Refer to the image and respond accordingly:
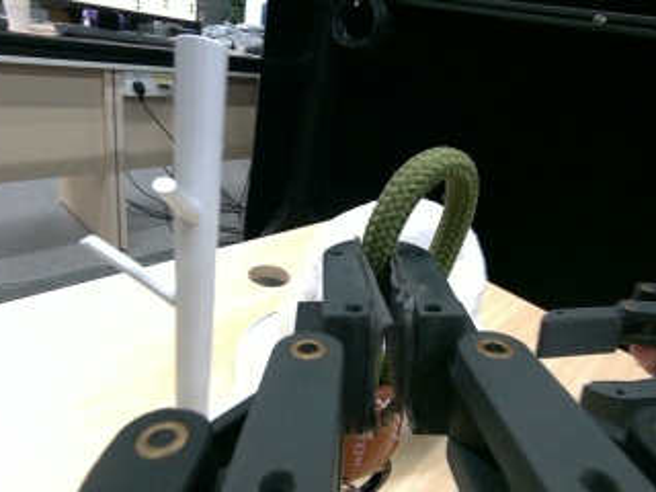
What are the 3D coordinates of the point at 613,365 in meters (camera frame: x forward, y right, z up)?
(0.476, 0.313, -0.131)

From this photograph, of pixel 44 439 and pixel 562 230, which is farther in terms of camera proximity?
pixel 562 230

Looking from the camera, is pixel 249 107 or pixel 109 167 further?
pixel 249 107

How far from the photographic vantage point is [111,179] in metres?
1.487

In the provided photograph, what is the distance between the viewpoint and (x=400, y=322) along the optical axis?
0.088m

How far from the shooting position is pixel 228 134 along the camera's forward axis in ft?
5.580

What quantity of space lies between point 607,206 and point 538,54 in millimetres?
388

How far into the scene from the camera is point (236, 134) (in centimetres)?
172.7

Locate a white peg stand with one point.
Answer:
(195, 193)

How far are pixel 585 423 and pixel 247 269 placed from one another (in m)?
0.489

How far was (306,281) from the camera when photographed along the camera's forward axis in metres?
0.304

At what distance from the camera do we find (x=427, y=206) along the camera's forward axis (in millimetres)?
331

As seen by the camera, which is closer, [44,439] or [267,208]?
[44,439]

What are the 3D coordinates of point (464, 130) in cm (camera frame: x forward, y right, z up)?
(116.0, 35.9, 30.4)

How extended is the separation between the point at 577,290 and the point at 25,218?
74.67 inches

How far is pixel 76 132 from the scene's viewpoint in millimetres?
1339

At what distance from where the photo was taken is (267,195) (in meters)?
1.476

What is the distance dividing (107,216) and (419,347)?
66.86 inches
